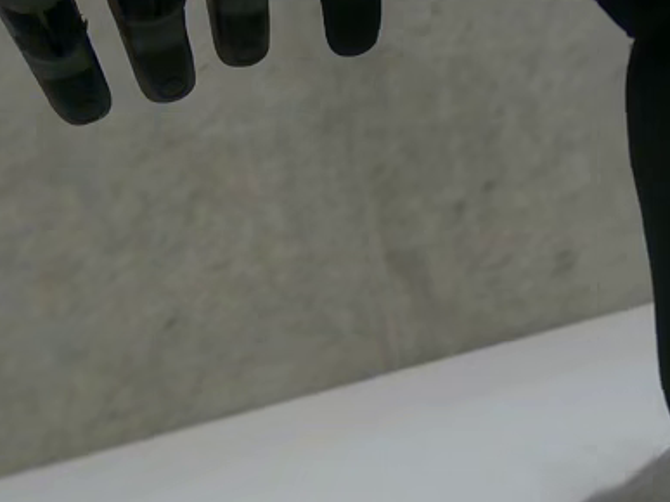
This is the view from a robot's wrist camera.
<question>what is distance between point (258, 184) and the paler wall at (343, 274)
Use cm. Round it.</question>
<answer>12 centimeters</answer>
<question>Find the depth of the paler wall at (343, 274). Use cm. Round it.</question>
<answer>68 centimeters</answer>
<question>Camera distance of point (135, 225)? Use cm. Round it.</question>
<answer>63 centimeters</answer>
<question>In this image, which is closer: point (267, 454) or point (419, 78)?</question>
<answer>point (267, 454)</answer>
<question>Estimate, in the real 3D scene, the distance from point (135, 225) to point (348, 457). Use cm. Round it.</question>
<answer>30 centimeters</answer>
